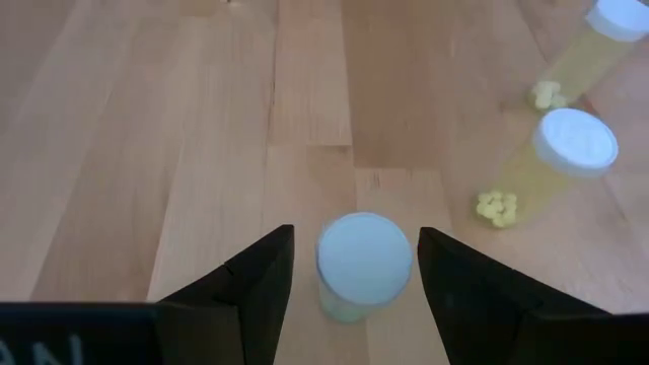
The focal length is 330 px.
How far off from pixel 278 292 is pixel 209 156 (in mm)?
110

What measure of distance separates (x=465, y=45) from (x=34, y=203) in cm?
27.1

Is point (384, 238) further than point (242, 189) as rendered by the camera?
No

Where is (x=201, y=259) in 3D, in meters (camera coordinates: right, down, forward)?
(-0.057, 0.033, 0.148)

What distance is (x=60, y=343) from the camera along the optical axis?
0.119 ft

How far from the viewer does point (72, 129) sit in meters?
0.177

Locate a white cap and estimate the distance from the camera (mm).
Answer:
[363,262], 88 mm

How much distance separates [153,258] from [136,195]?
1.38 inches

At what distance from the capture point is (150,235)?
15.1 centimetres

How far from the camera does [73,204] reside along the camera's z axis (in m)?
0.157

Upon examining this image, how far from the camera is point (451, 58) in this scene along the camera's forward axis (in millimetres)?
221

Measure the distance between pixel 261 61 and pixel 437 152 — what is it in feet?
0.406

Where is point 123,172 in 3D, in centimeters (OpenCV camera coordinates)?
(-10.4, -0.7, 16.6)

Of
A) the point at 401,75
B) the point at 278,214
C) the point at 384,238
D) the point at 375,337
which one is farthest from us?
the point at 401,75

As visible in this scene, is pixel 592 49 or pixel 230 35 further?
pixel 230 35

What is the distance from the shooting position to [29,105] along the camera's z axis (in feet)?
0.601

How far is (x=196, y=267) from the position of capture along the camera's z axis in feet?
0.478

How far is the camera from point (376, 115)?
0.193 metres
